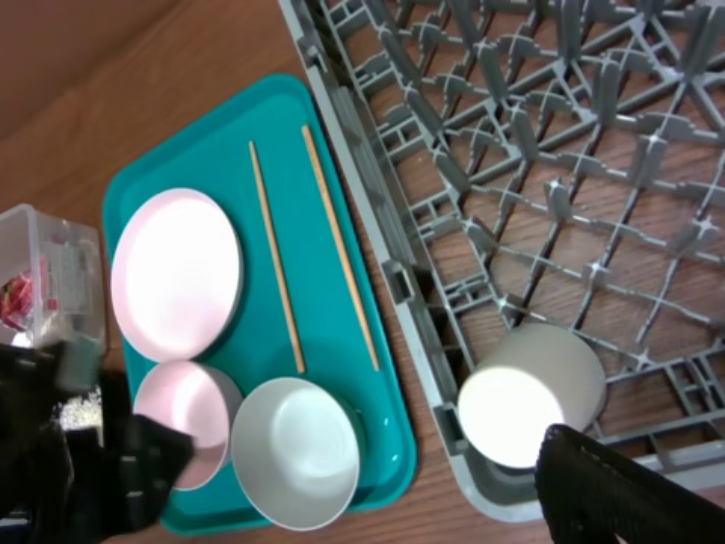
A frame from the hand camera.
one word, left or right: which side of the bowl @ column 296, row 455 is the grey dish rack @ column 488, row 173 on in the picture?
Right
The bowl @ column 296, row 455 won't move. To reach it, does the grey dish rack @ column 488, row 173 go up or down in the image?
Down
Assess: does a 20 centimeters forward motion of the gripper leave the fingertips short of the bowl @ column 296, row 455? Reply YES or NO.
YES
